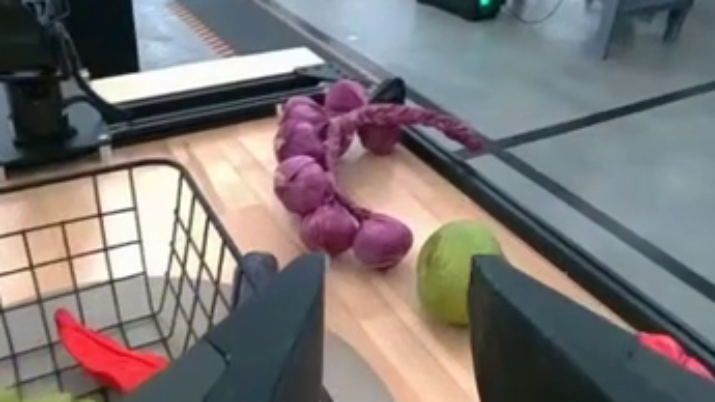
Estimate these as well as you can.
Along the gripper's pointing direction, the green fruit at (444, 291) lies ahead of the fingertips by 34 centimeters.
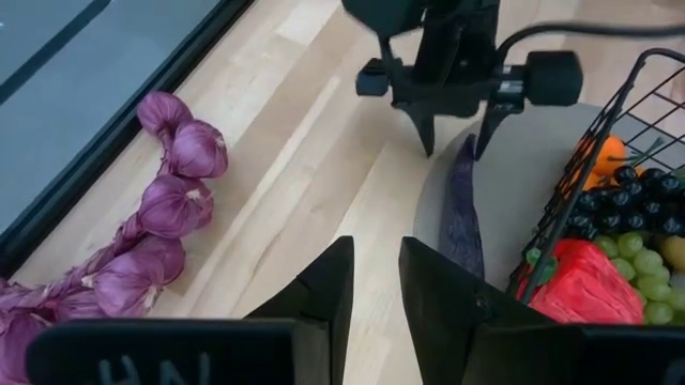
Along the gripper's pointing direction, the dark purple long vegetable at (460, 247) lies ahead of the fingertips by 20 centimeters.
